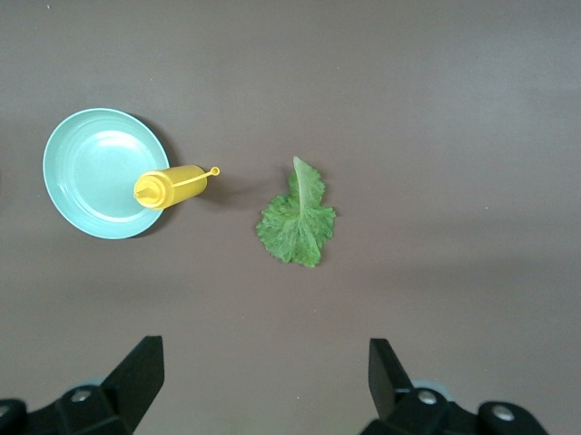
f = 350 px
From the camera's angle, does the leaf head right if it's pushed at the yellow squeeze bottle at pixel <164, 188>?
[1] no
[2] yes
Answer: [1]
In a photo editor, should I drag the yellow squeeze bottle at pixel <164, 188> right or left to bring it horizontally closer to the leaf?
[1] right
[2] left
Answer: [1]
